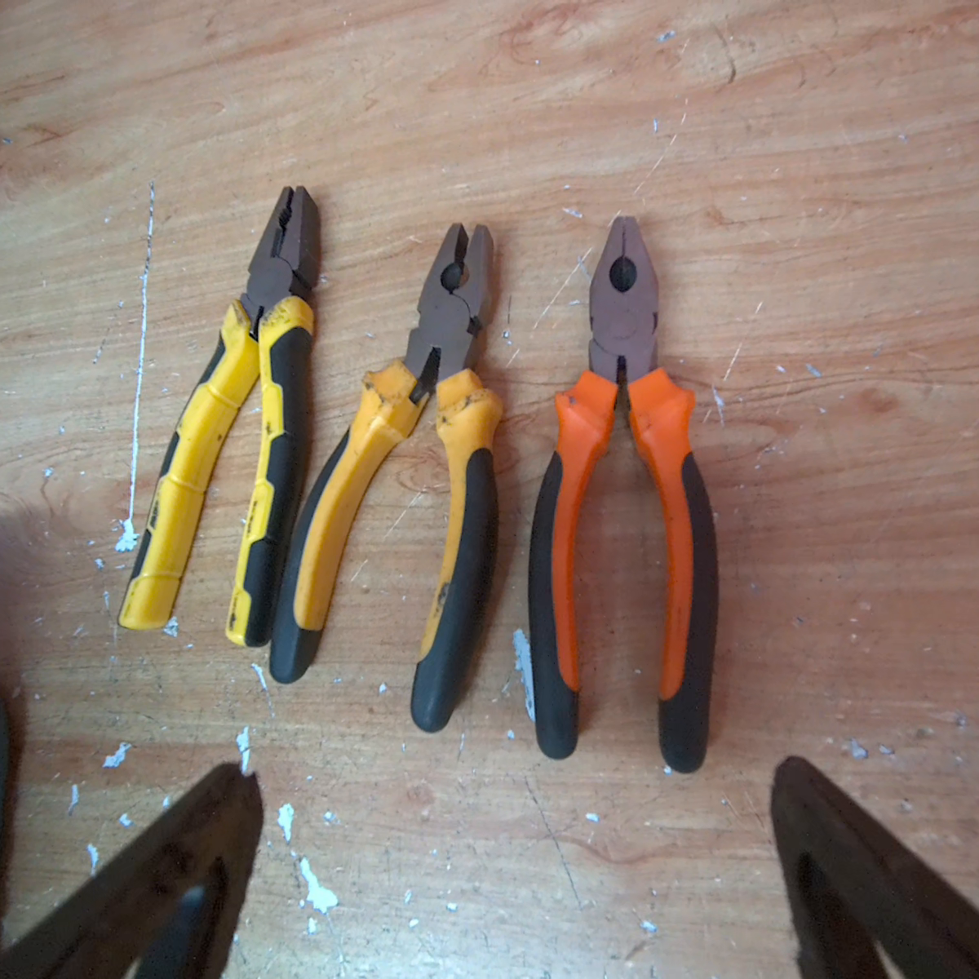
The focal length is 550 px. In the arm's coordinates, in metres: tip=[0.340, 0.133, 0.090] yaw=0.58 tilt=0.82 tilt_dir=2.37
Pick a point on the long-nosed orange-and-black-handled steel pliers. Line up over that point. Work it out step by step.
Long-nosed orange-and-black-handled steel pliers: at (626, 273)
Going straight down, the gripper lands at: (563, 749)
Gap right in the image ≈ 0.025 m
Gap up in the image ≈ 0.142 m
Image right, in the arm's axes = (cos(yaw), sin(yaw)) = (cos(0.58), sin(0.58)) = (0.836, 0.548)
Image up, in the arm's axes = (-sin(yaw), cos(yaw)) = (-0.548, 0.836)
Move = gap right · image right + gap up · image up = 0.025 · (0.836, 0.548) + 0.142 · (-0.548, 0.836) = (-0.057, 0.132) m
Goal = tip + move = (0.340, 0.133) + (-0.057, 0.132) = (0.283, 0.265) m
Length of the move = √((-0.057)² + 0.132²) = 0.144 m
Lined up to begin with (within 0.02 m)? 0.144 ≥ 0.02, so no
